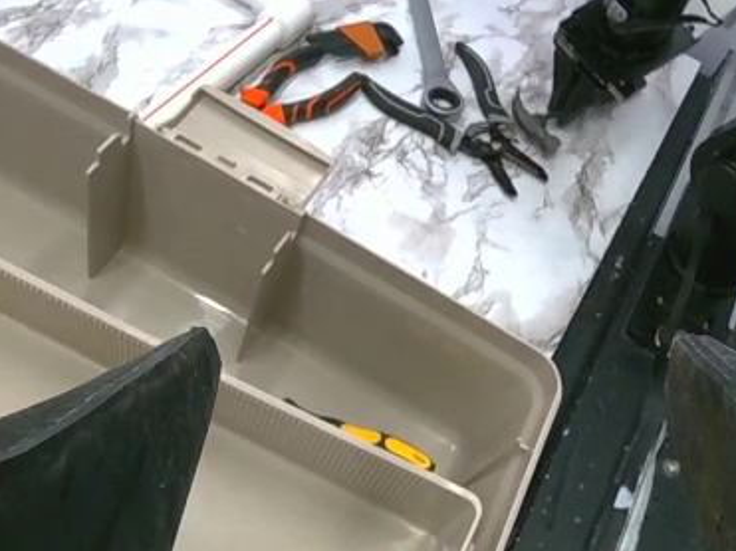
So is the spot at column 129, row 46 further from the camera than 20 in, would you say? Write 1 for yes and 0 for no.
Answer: 1
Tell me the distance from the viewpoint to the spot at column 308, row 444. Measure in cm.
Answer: 30.2
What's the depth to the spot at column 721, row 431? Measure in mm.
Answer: 112
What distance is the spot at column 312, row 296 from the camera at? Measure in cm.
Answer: 45.1
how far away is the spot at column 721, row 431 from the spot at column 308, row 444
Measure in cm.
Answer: 20.8
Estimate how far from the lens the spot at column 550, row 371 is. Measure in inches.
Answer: 15.6
